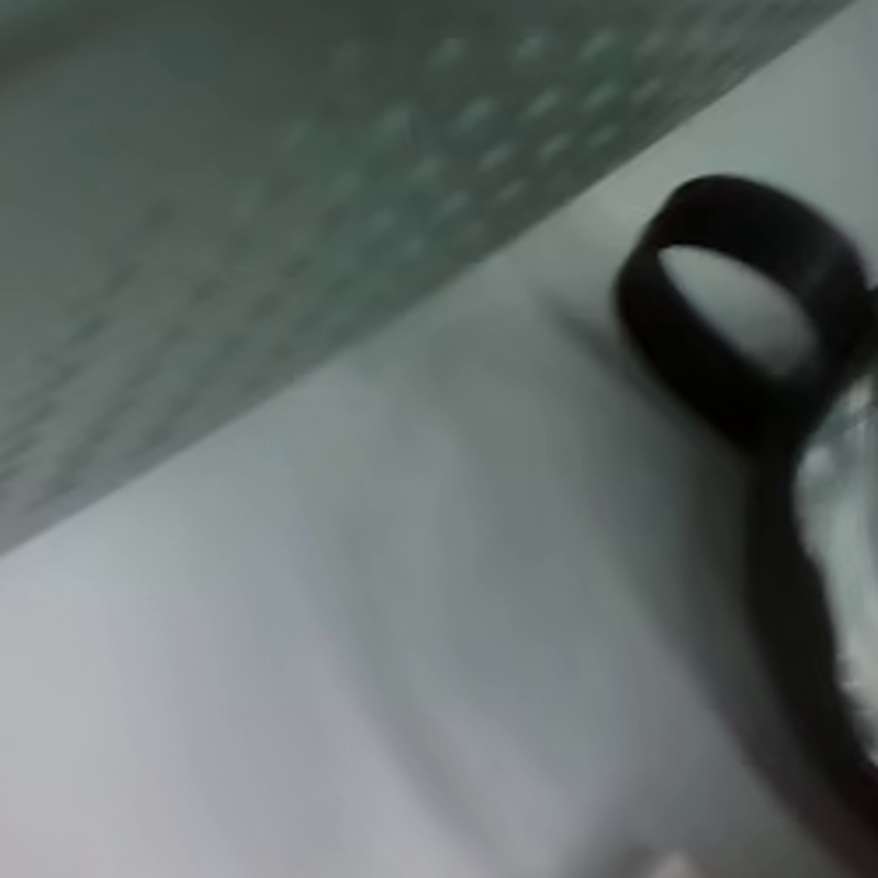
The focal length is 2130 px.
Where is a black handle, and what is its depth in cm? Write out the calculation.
Position in the image: (739, 222)
Endpoints: (648, 232), (841, 377)
Span in pixels = √((841 - 648)² + (377 - 232)²) = 241 px
Real span ≈ 2.5 cm
Distance = focal length · real span / span in pixels = 2130 · 2.5 / 241 = 22.1 cm
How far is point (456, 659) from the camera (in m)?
0.231
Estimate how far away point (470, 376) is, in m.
0.241
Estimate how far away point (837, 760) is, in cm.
22.4
